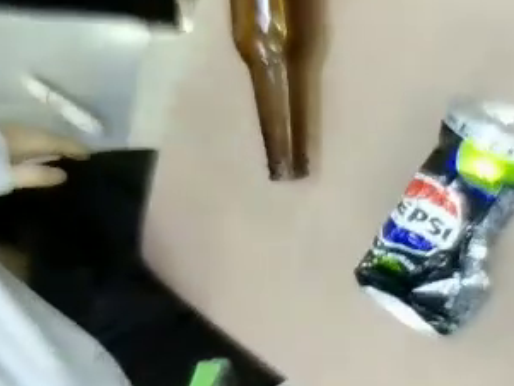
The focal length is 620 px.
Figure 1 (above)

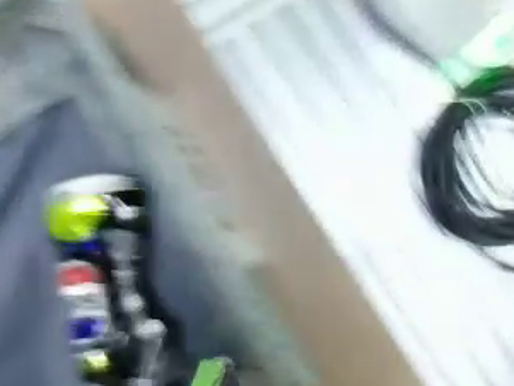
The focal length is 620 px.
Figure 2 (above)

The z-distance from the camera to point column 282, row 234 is 37.2 cm.
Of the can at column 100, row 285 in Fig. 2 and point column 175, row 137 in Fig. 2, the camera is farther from point column 175, row 137 in Fig. 2.
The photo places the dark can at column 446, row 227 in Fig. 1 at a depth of 30.5 cm.
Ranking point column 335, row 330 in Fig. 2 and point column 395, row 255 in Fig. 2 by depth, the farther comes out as point column 395, row 255 in Fig. 2.
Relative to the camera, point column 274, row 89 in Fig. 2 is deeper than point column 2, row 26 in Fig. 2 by 20.0 cm.
